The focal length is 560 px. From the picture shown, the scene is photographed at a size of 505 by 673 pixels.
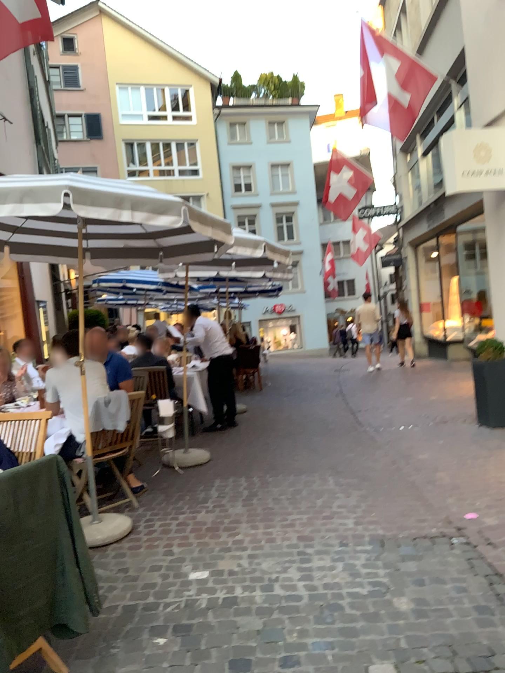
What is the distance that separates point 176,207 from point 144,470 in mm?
2760

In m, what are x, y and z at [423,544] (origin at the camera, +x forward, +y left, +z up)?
(3.22, -0.99, -1.23)

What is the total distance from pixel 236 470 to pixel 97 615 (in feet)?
7.43

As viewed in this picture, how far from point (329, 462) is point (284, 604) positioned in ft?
7.45

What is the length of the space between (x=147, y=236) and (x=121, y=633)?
2851 mm

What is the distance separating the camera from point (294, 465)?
4801mm

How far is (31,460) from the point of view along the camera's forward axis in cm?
264

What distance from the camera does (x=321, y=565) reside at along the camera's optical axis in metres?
3.00

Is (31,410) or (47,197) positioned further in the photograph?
(31,410)

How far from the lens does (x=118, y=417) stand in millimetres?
3930

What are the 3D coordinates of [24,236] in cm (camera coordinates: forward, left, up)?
(420, 170, 69)

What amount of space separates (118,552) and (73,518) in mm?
1302

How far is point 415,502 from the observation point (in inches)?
152

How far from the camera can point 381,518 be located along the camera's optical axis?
11.9 feet

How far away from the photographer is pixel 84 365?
404cm

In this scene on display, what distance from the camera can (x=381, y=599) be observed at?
103 inches

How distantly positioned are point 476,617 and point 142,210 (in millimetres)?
2463

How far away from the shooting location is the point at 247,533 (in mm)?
3498

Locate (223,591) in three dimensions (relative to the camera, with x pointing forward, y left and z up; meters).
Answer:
(2.77, 0.14, -1.29)
